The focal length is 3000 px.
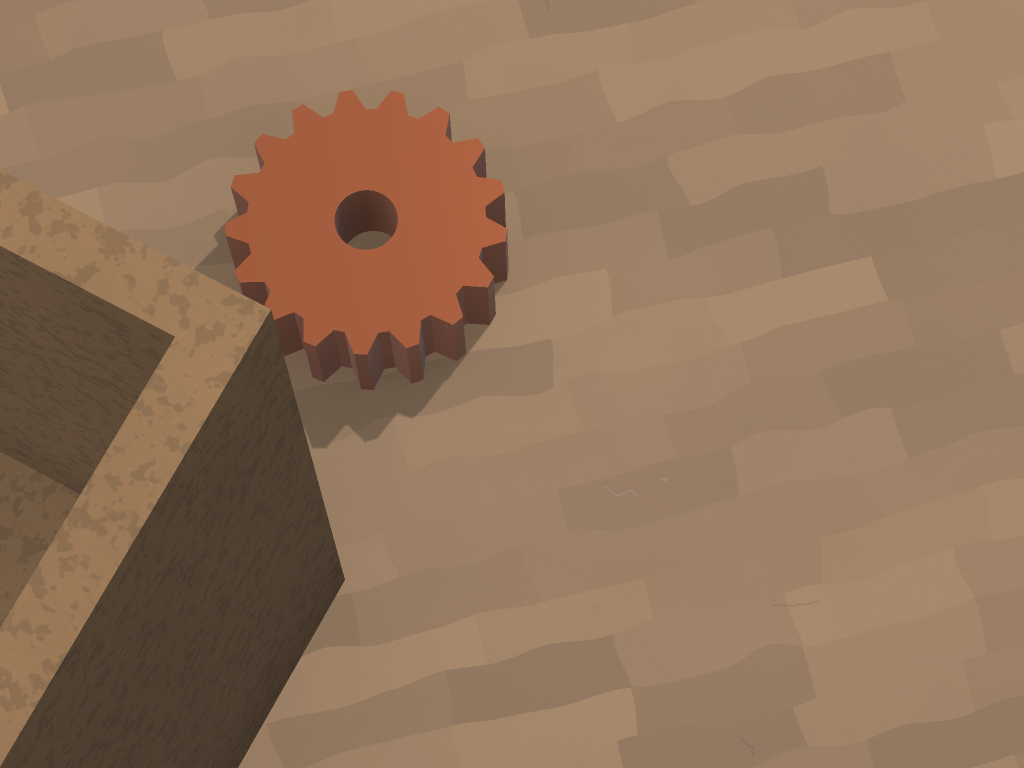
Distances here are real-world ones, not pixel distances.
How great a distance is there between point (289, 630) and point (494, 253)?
0.290ft

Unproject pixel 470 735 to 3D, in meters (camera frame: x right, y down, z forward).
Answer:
(-0.008, 0.070, 0.593)

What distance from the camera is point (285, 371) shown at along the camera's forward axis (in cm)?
46.8

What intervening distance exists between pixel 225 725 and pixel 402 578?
0.06 meters

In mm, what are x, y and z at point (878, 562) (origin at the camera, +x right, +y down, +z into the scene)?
(74, 36, 603)

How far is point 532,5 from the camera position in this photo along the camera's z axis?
64.0cm

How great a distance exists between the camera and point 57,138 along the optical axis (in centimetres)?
63.2

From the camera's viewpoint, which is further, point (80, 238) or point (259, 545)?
point (259, 545)

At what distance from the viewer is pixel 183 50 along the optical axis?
63.8 cm

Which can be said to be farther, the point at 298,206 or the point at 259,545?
the point at 298,206

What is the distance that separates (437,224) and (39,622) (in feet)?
0.63

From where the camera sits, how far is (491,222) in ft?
1.97

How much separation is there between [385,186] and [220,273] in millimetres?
44

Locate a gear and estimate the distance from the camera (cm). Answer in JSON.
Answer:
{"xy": [352, 197], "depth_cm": 60.4}

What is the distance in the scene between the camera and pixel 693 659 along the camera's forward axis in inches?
23.52

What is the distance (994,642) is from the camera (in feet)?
1.96

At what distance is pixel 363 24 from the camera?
639 millimetres

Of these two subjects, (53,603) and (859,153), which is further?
(859,153)
